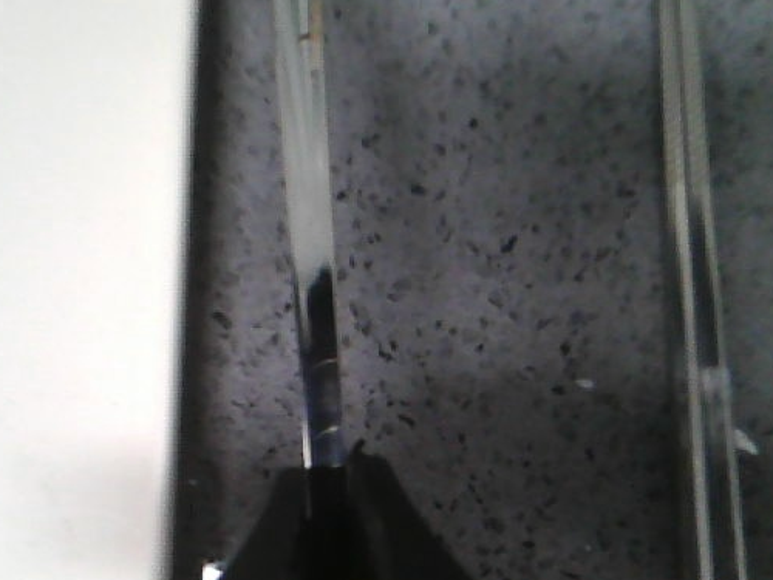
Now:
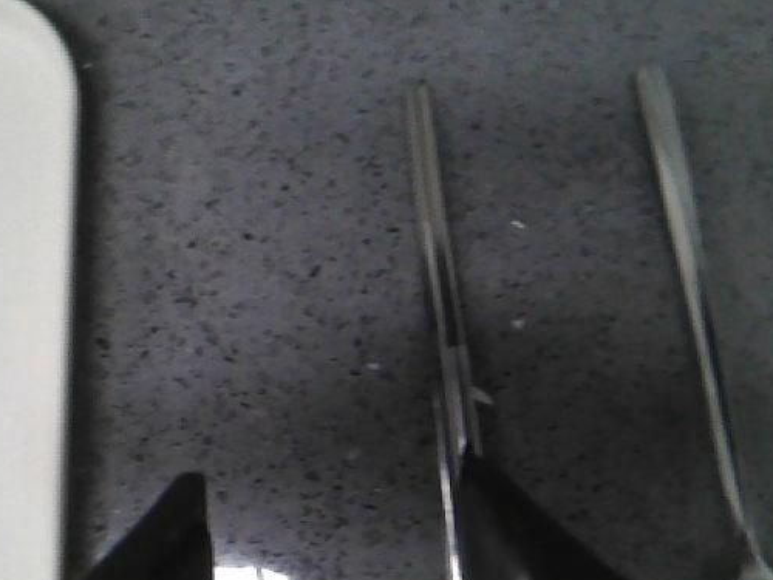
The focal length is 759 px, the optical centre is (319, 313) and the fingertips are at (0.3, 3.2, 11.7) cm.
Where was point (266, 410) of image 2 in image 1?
[433, 429]
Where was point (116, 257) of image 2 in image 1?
[242, 206]
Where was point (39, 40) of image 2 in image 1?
out of view
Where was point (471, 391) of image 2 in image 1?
[730, 433]
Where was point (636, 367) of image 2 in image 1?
out of view
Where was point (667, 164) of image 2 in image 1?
out of view
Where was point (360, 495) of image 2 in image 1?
[560, 558]
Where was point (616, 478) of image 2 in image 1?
out of view
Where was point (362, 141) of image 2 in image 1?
[589, 61]
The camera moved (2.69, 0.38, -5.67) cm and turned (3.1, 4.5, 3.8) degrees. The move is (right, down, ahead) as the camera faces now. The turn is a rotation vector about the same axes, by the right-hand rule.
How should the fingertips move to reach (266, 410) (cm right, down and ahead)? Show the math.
In image 1: (433, 429)
Lens distortion: small
With the camera's turn undone = (433, 429) rotated by (-3.1, -4.5, -3.8) degrees = (382, 464)
Disparity in x = 382 - 266 = 116 px
Pixels from centre = 382 - 319 = 63 px
Depth = (focal length × move right - pixels from centre × move ahead) / disparity = (759 × 2.69 - 63 × (-5.67)) / 116 = (2041.71 - (-357.21)) / 116 = 2398.92 / 116 = 20.7 cm
Right of the camera = (x - centre x) × depth / focal length = (266 - 319) × 20.7 / 759 = -1.4 cm
Down from the camera = (y - centre y) × depth / focal length = (410 - 313) × 20.7 / 759 = 2.6 cm
From the fingertips = (right, down, depth) - fingertips = (-1.4, 2.6, 20.7) - (0.3, 3.2, 11.7) = (-1.7, -0.6, 9.0) cm
If I closed now, would that point be between the fingertips? no
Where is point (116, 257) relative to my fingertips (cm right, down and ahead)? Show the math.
In image 1: (242, 206)
Lens distortion: small
With the camera's turn undone = (242, 206) rotated by (-3.1, -4.5, -3.8) degrees = (176, 254)
Disparity in x = 176 - 116 = 60 px
Pixels from centre = 176 - 319 = -143 px
Depth = (focal length × move right - pixels from centre × move ahead) / disparity = (759 × 2.69 - (-143) × (-5.67)) / 60 = (2041.71 - 810.81) / 60 = 1230.9 / 60 = 20.5 cm
Right of the camera = (x - centre x) × depth / focal length = (116 - 319) × 20.5 / 759 = -5.5 cm
Down from the camera = (y - centre y) × depth / focal length = (257 - 313) × 20.5 / 759 = -1.5 cm
From the fingertips = (right, down, depth) - fingertips = (-5.5, -1.5, 20.5) - (0.3, 3.2, 11.7) = (-5.8, -4.7, 8.8) cm
If I closed now, would that point be between the fingertips? no
